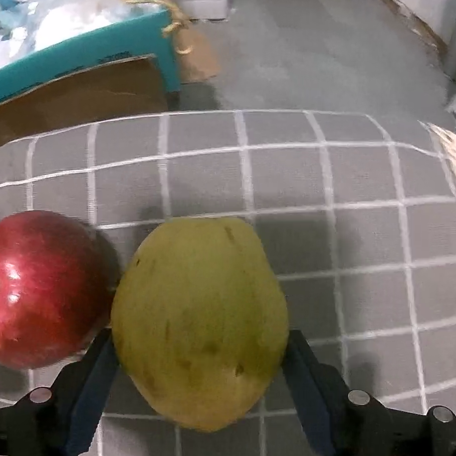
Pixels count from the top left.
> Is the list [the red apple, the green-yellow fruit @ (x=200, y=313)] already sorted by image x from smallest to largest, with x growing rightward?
yes
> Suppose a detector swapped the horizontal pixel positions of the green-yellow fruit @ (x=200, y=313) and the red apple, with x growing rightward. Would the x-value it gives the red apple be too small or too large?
too large
